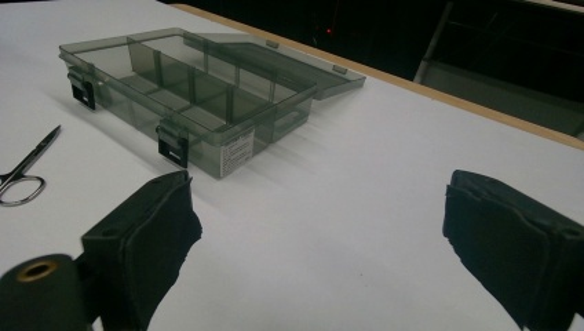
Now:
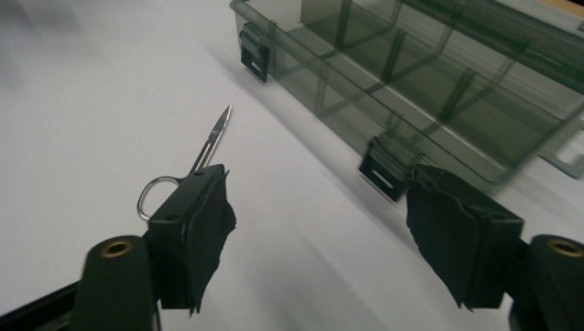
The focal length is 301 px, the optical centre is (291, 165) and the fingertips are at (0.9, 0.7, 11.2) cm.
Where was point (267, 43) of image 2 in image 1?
[89, 79]
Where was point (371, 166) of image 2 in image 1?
[167, 148]
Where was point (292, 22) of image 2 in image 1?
[126, 72]
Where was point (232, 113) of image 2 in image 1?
[61, 131]
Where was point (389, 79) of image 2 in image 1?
[195, 101]
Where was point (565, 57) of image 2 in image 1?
[294, 76]
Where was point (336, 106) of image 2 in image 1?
[152, 121]
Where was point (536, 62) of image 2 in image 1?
[284, 82]
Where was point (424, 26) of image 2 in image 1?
[224, 68]
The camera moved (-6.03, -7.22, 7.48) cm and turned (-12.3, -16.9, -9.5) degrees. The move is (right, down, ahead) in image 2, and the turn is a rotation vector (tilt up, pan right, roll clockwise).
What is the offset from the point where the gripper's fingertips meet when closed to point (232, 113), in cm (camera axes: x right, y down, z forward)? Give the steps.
Match in image 1: (61, 131)
Lens distortion: small
With the camera's turn undone = (61, 131) rotated by (12.3, 16.9, 9.5) degrees = (182, 46)
Disparity in y = 46 - 113 = -67 px
Pixels from centre = 46 - 165 = -119 px
Depth = (focal length · move down - pixels from centre · move ahead) / disparity = (301 · (-7.22) - (-119) · 7.48) / (-67) = (-2173.22 - (-890.12)) / (-67) = -1283.1 / (-67) = 19.2 cm
Right of the camera = (x - centre x) · depth / focal length = (232 - 291) · 19.2 / 301 = -3.8 cm
Down from the camera = (y - centre y) · depth / focal length = (113 - 165) · 19.2 / 301 = -3.3 cm
Offset = (right, down, depth) - fingertips = (-3.8, -3.3, 19.2) - (0.9, 0.7, 11.2) = (-4.7, -4.0, 8.0) cm
If I closed now, would that point be between the fingertips? no
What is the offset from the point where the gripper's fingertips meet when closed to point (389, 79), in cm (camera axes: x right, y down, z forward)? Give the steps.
Match in image 1: (195, 101)
Lens distortion: small
With the camera's turn undone = (195, 101) rotated by (12.3, 16.9, 9.5) degrees = (301, 25)
Disparity in x = 301 - 389 = -88 px
Pixels from centre = 301 - 291 = 10 px
Depth = (focal length · move right - pixels from centre · move ahead) / disparity = (301 · (-6.03) - 10 · 7.48) / (-88) = (-1815.03 - 74.8) / (-88) = -1889.83 / (-88) = 21.5 cm
Right of the camera = (x - centre x) · depth / focal length = (389 - 291) · 21.5 / 301 = 7.0 cm
Down from the camera = (y - centre y) · depth / focal length = (79 - 165) · 21.5 / 301 = -6.1 cm
Offset = (right, down, depth) - fingertips = (7.0, -6.1, 21.5) - (0.9, 0.7, 11.2) = (6.1, -6.8, 10.3) cm
If I closed now, would that point be between the fingertips? no
